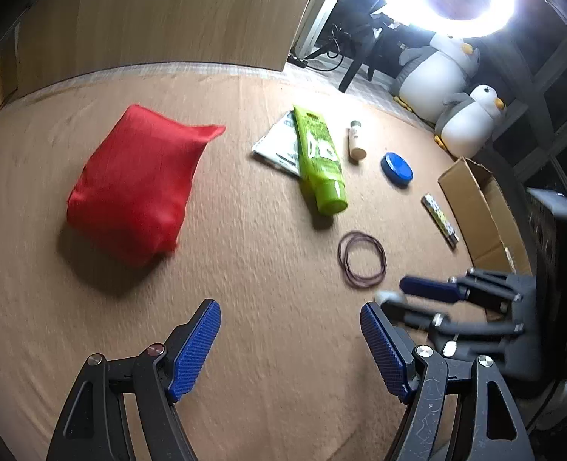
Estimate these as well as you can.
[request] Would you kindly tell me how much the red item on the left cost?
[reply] Can't tell its price from a photo.
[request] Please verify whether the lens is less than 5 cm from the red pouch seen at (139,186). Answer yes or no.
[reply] No.
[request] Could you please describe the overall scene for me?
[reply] A table covered in tan material holds a red pouch-like item, a green container, a light-coloured packet, a dark hair-tie-like loop and a few other small items. Two penguin figures, a bright light and an open cardboard box are toward the right side. Black robot gripper fingers with blue pads reach in from the bottom, and another black mechanical device is at the right.
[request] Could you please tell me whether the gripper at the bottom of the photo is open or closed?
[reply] The gripper is open, with its two fingers spread well apart.
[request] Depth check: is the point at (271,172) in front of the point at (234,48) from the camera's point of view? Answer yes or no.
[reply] Yes.
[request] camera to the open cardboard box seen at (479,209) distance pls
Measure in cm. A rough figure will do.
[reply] 27
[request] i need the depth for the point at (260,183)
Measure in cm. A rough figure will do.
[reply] 22
